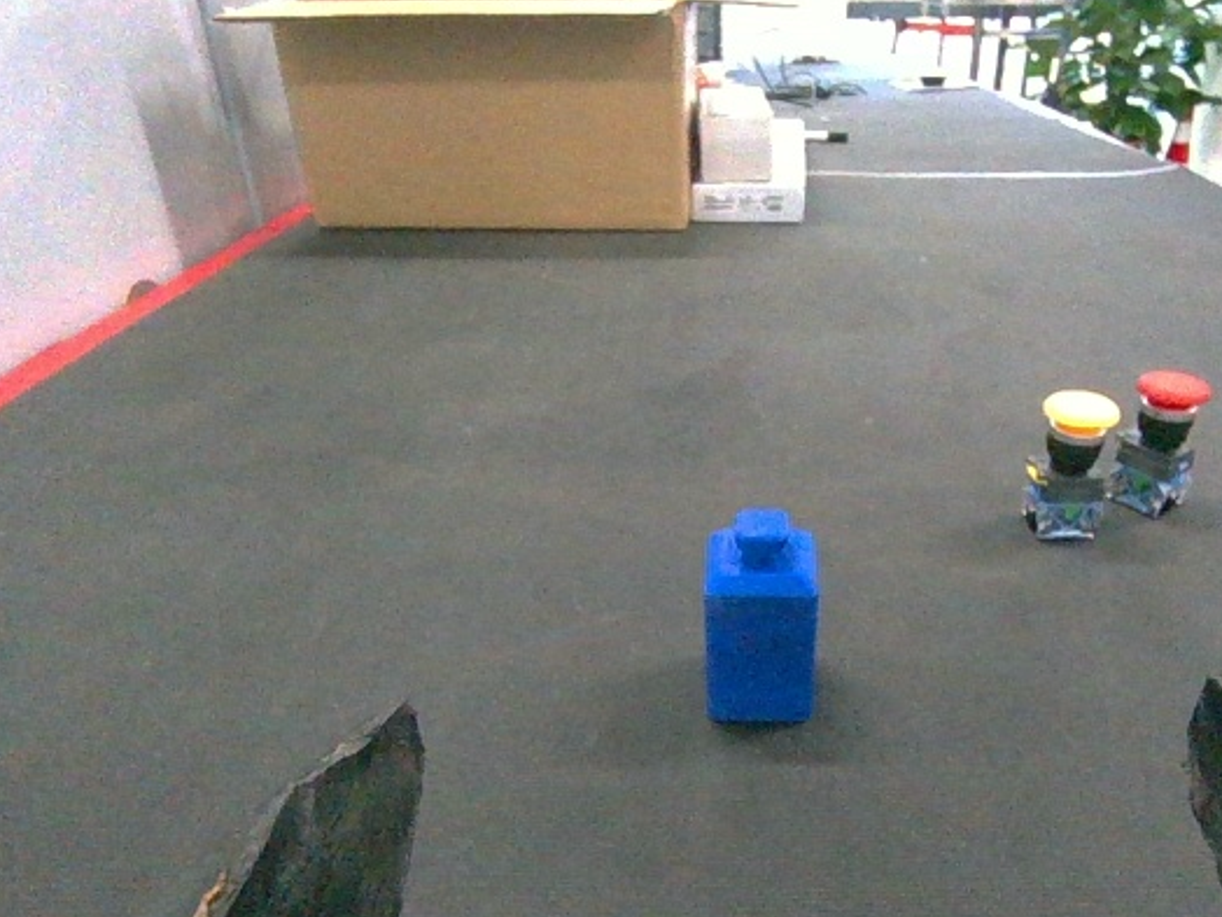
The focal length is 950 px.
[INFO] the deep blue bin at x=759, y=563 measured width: 1.7 inches.
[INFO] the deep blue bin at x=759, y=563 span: 3.7 inches.
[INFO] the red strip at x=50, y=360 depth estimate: 31.9 inches.
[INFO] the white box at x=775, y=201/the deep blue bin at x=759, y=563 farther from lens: The white box.
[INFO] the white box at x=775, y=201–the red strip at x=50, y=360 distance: 30.5 inches.
